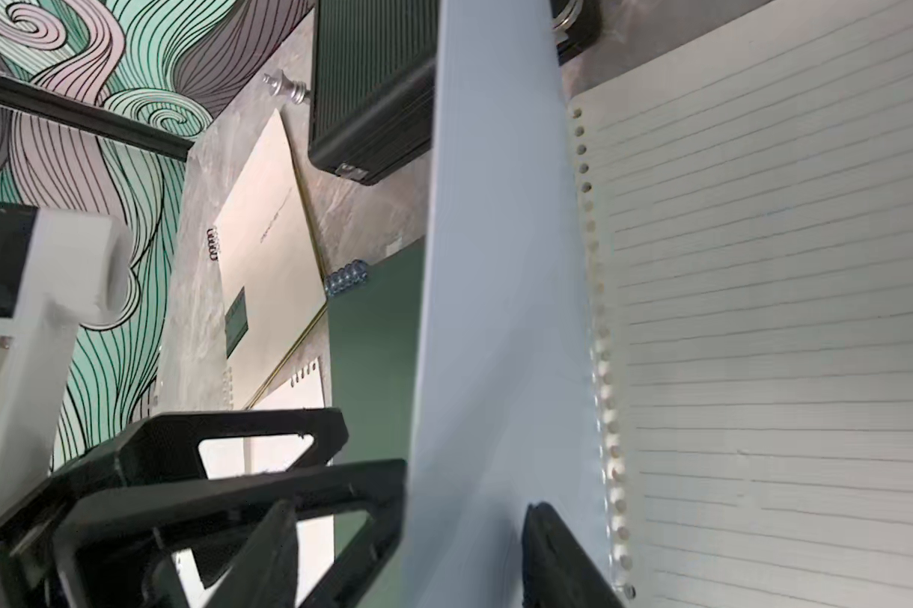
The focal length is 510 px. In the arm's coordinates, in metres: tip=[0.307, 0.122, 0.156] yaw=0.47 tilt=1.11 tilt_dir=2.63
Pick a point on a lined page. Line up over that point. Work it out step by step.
Lined page: pixel (839, 345)
Going straight down, the gripper lands at: (710, 499)
Gap right in the picture ≈ 0.049 m
Gap up in the picture ≈ 0.047 m
Picture right, in the arm's axes = (cos(yaw), sin(yaw)) = (cos(0.47), sin(0.47)) = (0.892, 0.453)
Picture up, in the arm's axes = (-sin(yaw), cos(yaw)) = (-0.453, 0.892)
Move = gap right * picture right + gap up * picture up = 0.049 * (0.892, 0.453) + 0.047 * (-0.453, 0.892) = (0.022, 0.064) m
Goal = tip + move = (0.307, 0.122) + (0.022, 0.064) = (0.329, 0.186) m
Distance to move = sqrt(0.022^2 + 0.064^2) = 0.068 m
Already lined up (within 0.02 m)? 0.068 >= 0.02, so no
